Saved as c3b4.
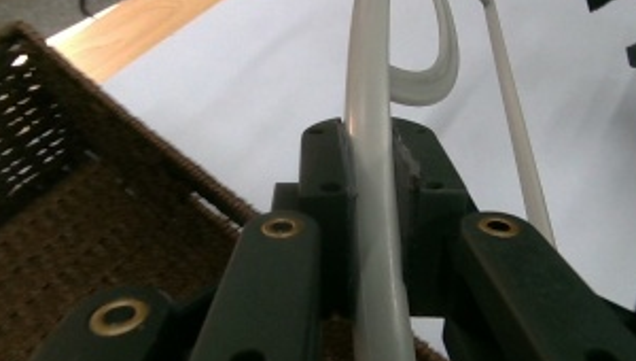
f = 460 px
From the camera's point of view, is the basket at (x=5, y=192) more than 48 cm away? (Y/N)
N
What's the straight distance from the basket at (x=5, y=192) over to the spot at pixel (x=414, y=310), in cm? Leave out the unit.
35
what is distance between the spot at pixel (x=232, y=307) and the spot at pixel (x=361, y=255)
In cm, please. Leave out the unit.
3
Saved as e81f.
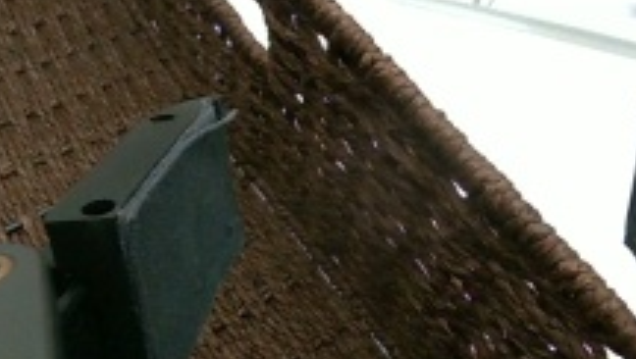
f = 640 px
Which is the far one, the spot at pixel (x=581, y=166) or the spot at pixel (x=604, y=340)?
spot at pixel (x=581, y=166)
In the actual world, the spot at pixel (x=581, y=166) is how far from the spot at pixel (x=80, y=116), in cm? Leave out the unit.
22
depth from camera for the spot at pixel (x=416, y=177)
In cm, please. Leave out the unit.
16
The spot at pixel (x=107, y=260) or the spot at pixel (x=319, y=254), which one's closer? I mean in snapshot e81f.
spot at pixel (x=107, y=260)
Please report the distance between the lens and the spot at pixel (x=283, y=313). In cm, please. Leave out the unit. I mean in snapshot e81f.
24
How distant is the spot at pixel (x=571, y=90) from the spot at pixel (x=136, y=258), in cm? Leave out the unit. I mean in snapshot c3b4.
42
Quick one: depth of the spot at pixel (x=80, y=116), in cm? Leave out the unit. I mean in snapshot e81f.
29
